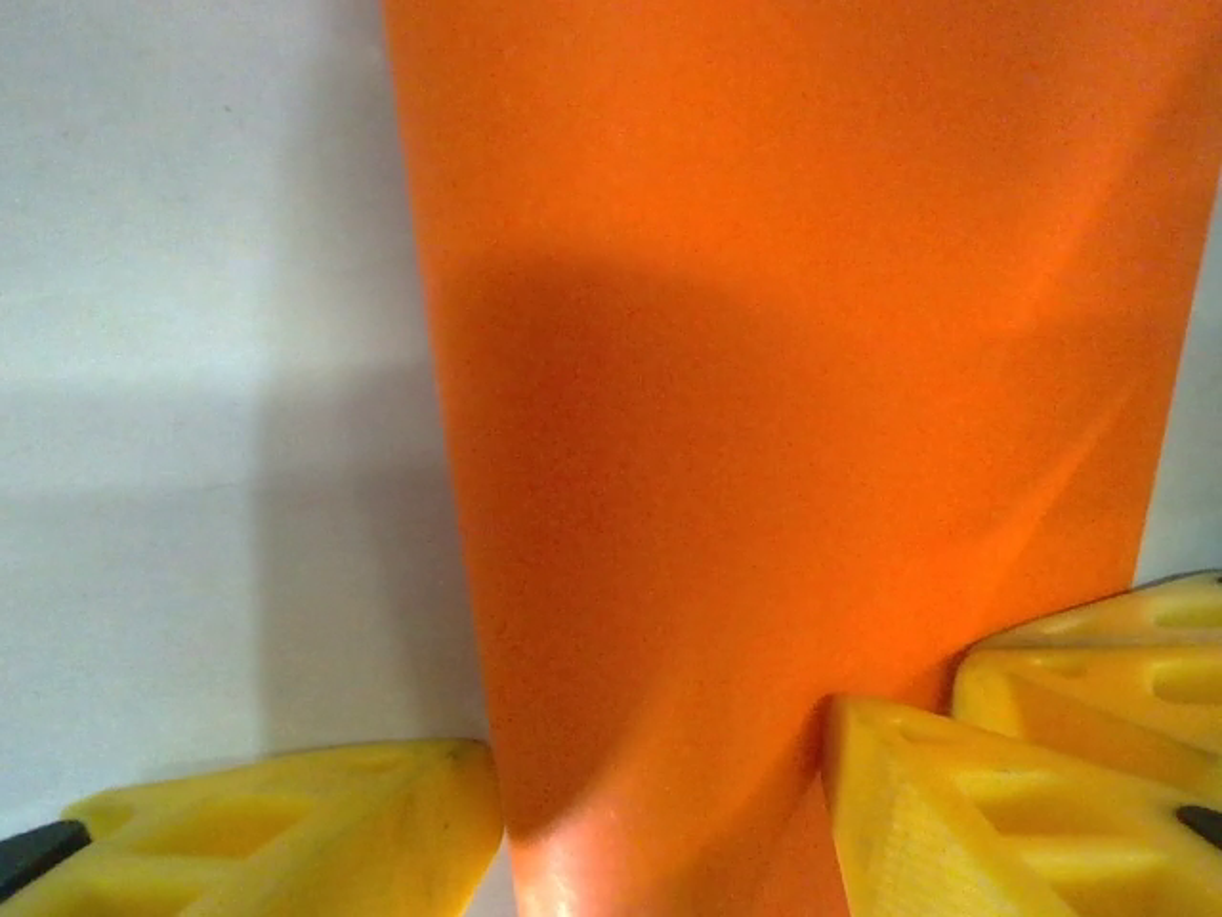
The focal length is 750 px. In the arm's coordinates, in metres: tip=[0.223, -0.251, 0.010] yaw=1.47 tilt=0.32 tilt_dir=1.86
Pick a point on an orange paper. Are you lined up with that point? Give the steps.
Orange paper: pixel (764, 383)
Where the gripper would land: (624, 737)
Gap right in the image ≈ 0.014 m
Gap up in the image ≈ 0.045 m
Image right, in the arm's axes = (cos(yaw), sin(yaw)) = (cos(1.47), sin(1.47)) = (0.101, 0.995)
Image up, in the arm's axes = (-sin(yaw), cos(yaw)) = (-0.995, 0.101)
Move = gap right × image right + gap up × image up = 0.014 × (0.101, 0.995) + 0.045 × (-0.995, 0.101) = (-0.043, 0.018) m
Goal = tip + move = (0.223, -0.251) + (-0.043, 0.018) = (0.180, -0.233) m
Length of the move = √((-0.043)² + 0.018²) = 0.047 m
Lined up (within 0.02 m)? 0.047 ≥ 0.02, so no
